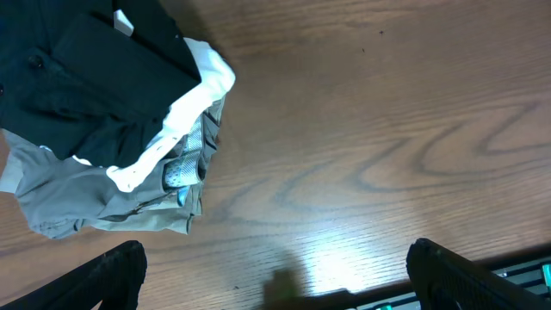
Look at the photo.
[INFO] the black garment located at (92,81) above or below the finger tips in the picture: Above
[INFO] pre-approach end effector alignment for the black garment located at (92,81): Left: 17.1 cm, up: 2.1 cm
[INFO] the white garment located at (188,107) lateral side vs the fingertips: Left
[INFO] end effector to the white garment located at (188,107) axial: 27.2 cm
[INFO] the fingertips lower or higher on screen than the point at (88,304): Higher
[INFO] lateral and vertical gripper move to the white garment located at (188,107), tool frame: Left: 11.2 cm, down: 2.9 cm
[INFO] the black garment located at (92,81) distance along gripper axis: 18.9 cm
